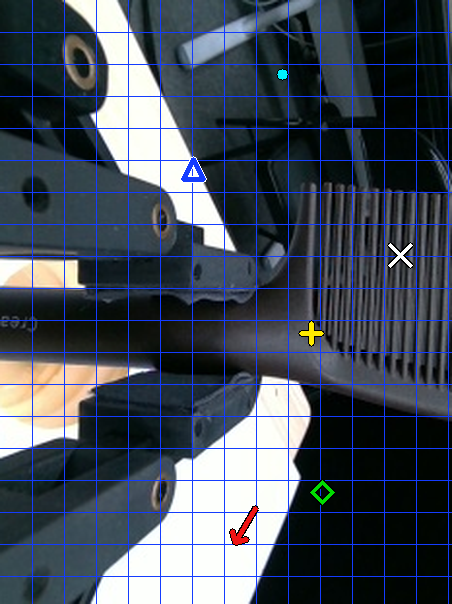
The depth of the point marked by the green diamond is 1185 mm.
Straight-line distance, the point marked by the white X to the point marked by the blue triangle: 349 mm.
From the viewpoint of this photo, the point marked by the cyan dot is 1734 mm away.
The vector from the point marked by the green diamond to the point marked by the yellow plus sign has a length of 1237 mm.
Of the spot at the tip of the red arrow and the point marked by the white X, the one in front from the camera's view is the point marked by the white X.
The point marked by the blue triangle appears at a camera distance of 417 mm.
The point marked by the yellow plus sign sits 97 mm from the camera.
